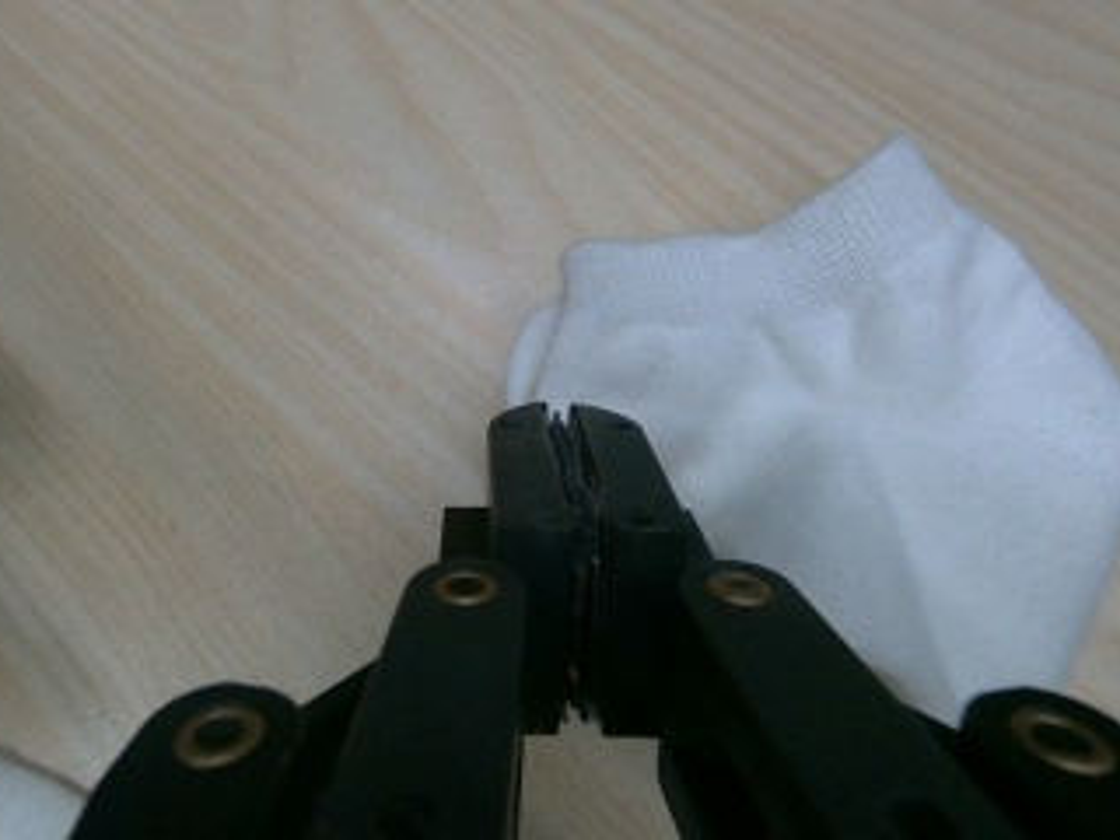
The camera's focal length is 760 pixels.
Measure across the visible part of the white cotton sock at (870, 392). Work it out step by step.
Actual span ≈ 9.1 cm
Edge pixels: (668, 238), (1108, 573)
Apparent span = √((1108 - 668)² + (573 - 238)²) = 553 px
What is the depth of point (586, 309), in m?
0.131
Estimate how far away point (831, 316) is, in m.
0.119
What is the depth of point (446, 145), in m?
0.148
